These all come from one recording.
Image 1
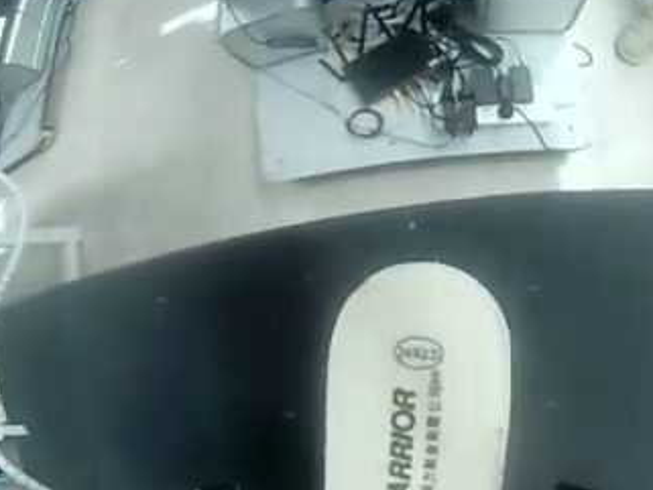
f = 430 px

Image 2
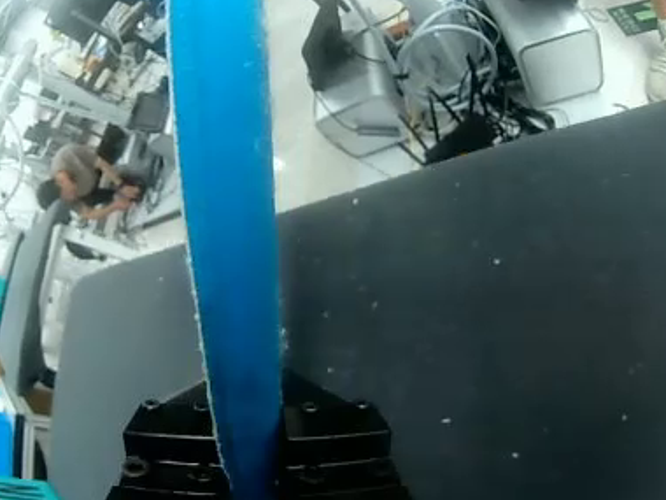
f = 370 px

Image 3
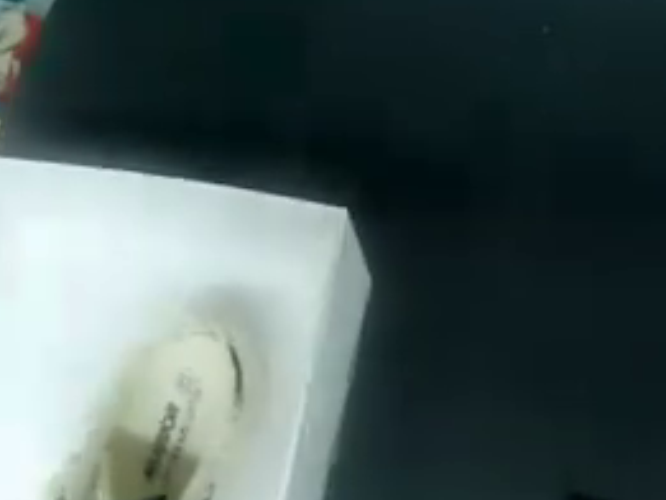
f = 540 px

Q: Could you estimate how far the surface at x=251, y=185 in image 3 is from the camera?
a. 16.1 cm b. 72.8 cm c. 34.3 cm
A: c
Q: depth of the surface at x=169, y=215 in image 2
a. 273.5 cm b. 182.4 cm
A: b
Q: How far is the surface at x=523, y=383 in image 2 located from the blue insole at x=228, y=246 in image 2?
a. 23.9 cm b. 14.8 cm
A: b
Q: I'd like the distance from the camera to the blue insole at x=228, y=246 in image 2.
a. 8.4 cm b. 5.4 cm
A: b
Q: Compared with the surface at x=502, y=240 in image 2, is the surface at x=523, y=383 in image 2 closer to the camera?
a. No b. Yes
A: b
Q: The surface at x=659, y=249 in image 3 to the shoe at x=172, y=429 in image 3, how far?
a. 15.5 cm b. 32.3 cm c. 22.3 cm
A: b
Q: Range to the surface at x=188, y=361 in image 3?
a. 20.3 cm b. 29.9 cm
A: b
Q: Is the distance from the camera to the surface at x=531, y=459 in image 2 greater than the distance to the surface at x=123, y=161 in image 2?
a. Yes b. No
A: b
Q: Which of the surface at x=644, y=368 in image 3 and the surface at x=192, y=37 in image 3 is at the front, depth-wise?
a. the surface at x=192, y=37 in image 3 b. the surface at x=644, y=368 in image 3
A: b
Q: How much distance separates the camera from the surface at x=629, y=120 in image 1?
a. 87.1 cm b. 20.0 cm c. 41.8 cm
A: a
